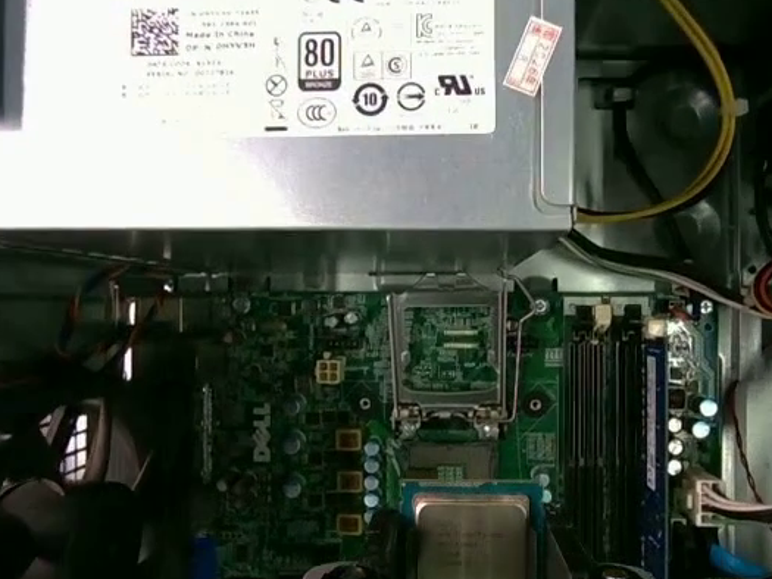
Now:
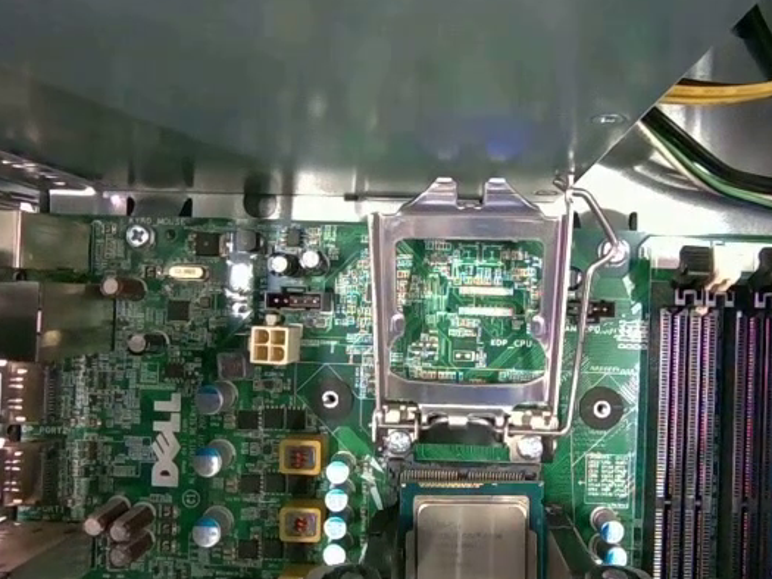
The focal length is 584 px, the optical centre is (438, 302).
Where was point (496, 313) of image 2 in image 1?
[467, 346]
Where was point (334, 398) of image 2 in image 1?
[367, 403]
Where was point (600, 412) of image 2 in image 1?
[534, 406]
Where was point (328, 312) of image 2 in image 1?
[362, 348]
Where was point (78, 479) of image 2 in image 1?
[207, 458]
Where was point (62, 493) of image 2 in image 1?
[197, 466]
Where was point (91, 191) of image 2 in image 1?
[204, 274]
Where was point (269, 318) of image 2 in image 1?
[325, 354]
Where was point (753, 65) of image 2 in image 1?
[630, 180]
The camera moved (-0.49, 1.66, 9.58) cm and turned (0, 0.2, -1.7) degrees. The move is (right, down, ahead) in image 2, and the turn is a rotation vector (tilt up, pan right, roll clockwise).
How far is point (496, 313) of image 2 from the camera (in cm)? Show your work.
Same point in image 1: (467, 346)
Lens distortion: small
With the camera's turn undone = (467, 346) rotated by (0, -0.2, 1.7) degrees = (464, 347)
Disparity in y = 347 − 313 = 34 px
Pixels from centre = 347 − 302 = 45 px
Depth = (focal length × move down − pixels from centre × move ahead) / disparity = (584 × 1.66 − 45 × 9.58) / 34 = (969.44 − 431.1) / 34 = 538.34 / 34 = 15.8 cm
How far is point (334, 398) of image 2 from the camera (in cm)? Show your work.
Same point in image 1: (367, 403)
Lens distortion: small
With the camera's turn undone = (367, 403) rotated by (0, -0.2, 1.7) degrees = (362, 401)
Disparity in x = 362 − 334 = 28 px
Pixels from centre = 362 − 438 = -76 px
Depth = (focal length × move right − pixels from centre × move ahead) / disparity = (584 × (-0.49) − (-76) × 9.58) / 28 = (-286.16 − (-728.08)) / 28 = 441.92 / 28 = 15.8 cm
